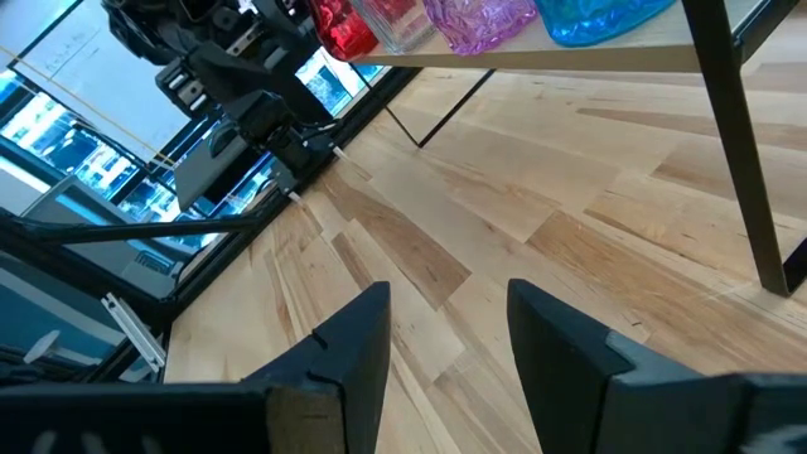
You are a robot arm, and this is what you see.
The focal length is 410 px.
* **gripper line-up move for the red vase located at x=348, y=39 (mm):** 73 to the left, 87 up
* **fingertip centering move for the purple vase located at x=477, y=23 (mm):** 24 to the right, 81 up
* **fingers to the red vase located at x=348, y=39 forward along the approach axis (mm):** 339
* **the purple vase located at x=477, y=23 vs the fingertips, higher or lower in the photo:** higher
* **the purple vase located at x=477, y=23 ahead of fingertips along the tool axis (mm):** 149
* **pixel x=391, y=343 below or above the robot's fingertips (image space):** below
